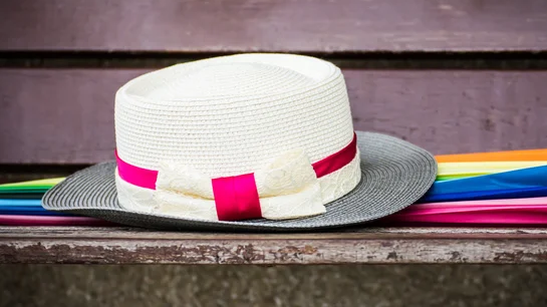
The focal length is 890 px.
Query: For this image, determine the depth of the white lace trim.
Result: Roughly 71.7 cm from the viewpoint.
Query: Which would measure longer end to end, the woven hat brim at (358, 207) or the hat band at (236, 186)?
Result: Probably the woven hat brim.
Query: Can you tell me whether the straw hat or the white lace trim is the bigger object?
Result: The straw hat, by longest dimension.
